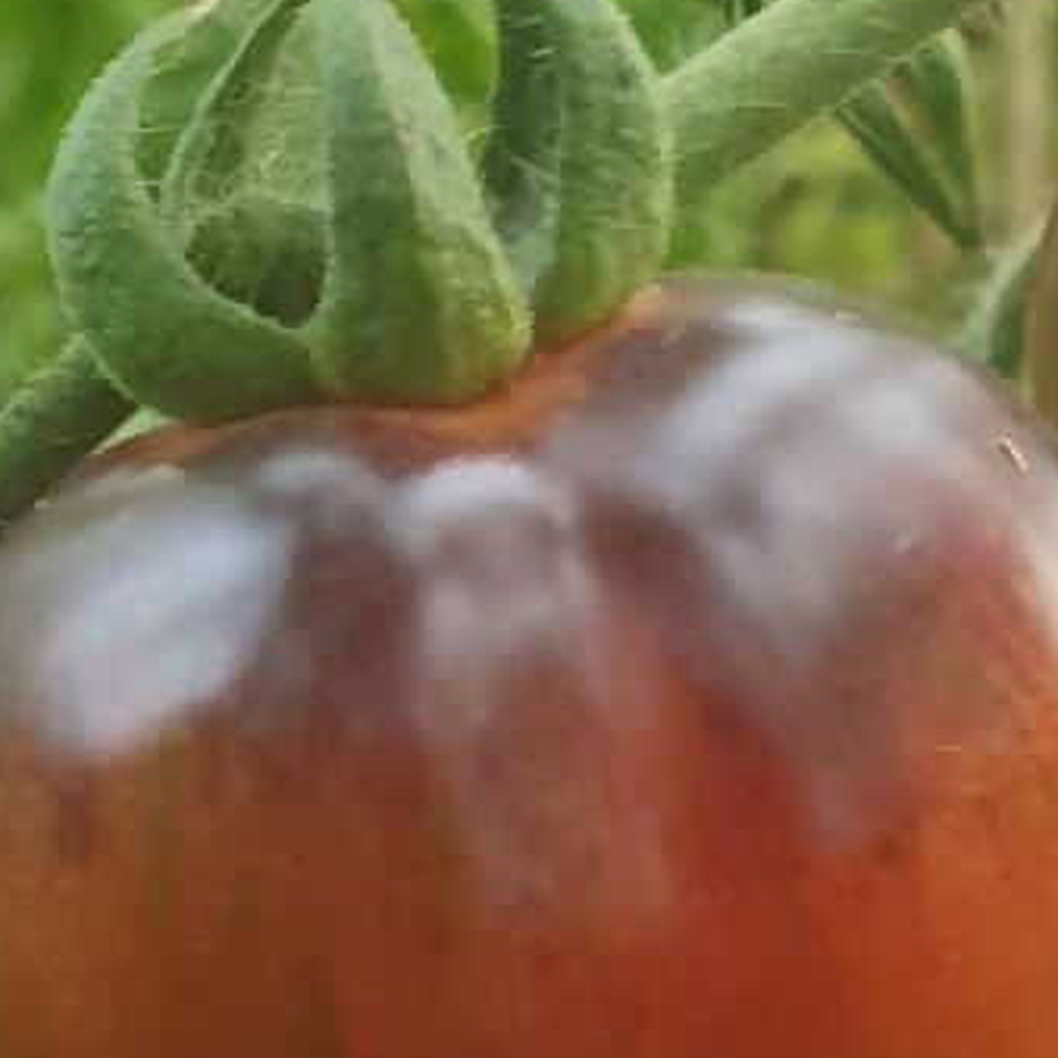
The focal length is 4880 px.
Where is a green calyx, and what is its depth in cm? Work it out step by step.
Pixel: (345, 158)
Edge pixels: (45, 214), (658, 107)
Apparent size = √((658 − 45)² + (214 − 107)²) = 622 px
True size ≈ 2.5 cm
Distance from the camera = focal length × true size / apparent size = 4880 × 2.5 / 622 = 19.6 cm
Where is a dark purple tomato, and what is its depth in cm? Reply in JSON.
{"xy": [539, 834], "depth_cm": 18.3}
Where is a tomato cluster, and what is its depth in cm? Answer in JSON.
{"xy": [909, 677], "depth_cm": 18.7}
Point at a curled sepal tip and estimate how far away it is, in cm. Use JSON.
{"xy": [546, 92], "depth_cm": 19.9}
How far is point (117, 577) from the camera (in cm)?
18.4
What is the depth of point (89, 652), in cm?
18.4
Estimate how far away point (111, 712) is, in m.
0.183
